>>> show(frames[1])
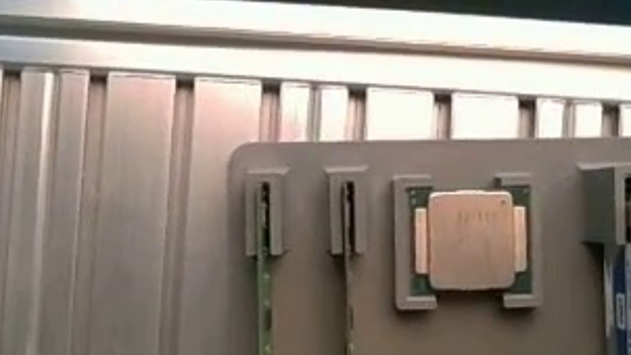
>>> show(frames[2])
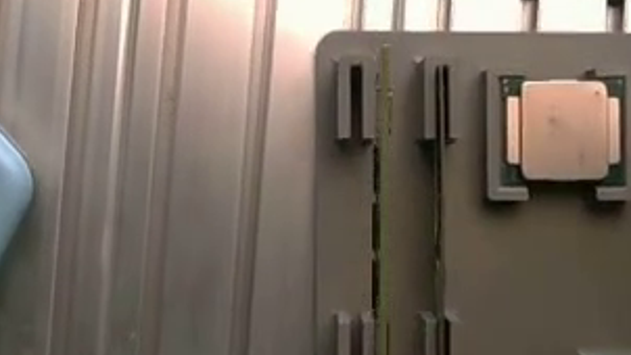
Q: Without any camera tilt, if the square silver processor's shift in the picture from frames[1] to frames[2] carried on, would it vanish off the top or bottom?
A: top
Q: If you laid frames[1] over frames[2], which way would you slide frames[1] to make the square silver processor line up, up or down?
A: up
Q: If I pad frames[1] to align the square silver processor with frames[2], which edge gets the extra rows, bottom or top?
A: bottom
